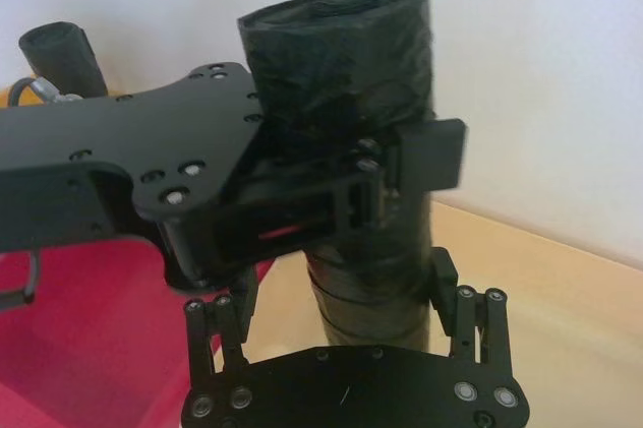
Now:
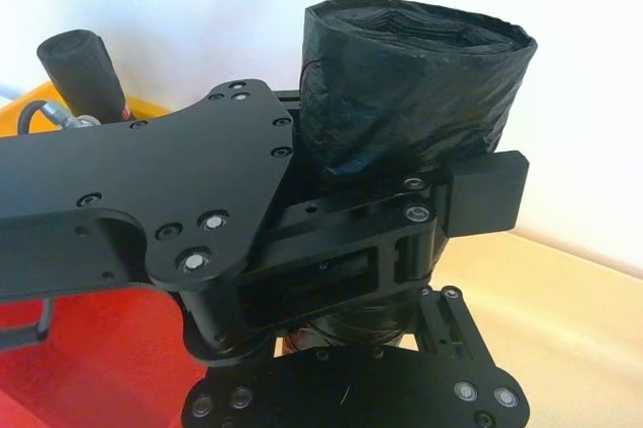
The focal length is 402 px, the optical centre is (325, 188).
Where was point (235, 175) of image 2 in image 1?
[214, 133]
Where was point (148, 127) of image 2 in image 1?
[133, 100]
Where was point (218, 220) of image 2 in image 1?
[195, 168]
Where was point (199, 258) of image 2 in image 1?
[179, 195]
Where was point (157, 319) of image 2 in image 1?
[144, 306]
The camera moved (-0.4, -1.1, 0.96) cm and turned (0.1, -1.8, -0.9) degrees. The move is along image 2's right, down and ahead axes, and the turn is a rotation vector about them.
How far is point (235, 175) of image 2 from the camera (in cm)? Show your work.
Same point in image 1: (214, 133)
Lens distortion: small
With the camera's turn undone = (214, 133) rotated by (-0.1, 1.8, 0.9) degrees = (228, 133)
Parallax in y = 133 - 175 = -42 px
Pixels from centre = 133 - 188 = -55 px
Depth = (focal length * move down - pixels from centre * move ahead) / parallax = (402 * (-1.1) - (-55) * 0.96) / (-42) = (-442.2 - (-52.8)) / (-42) = -389.4 / (-42) = 9.3 cm
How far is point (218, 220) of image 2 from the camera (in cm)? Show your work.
Same point in image 1: (195, 168)
Lens distortion: small
With the camera's turn undone = (195, 168) rotated by (-0.1, 1.8, 0.9) degrees = (209, 167)
Parallax in y = 167 - 220 = -53 px
Pixels from centre = 167 - 188 = -21 px
Depth = (focal length * move down - pixels from centre * move ahead) / parallax = (402 * (-1.1) - (-21) * 0.96) / (-53) = (-442.2 - (-20.16)) / (-53) = -422.04 / (-53) = 8.0 cm
